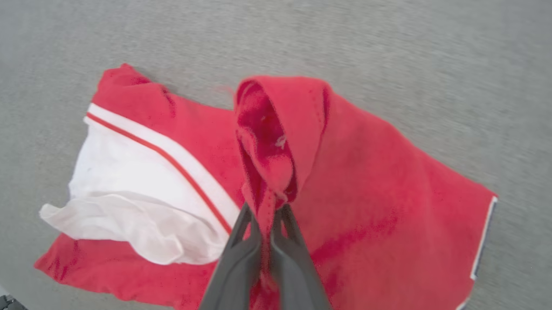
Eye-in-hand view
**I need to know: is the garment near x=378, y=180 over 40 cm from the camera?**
no

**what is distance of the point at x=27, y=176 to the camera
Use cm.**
Maybe 23.0 cm.

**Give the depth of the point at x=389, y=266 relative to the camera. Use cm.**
Looks like 15.1 cm.

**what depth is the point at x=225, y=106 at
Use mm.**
About 205 mm.

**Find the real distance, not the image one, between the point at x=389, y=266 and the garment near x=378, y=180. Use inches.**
Looks like 1.9 in.

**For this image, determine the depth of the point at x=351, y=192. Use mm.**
I'd say 156 mm.

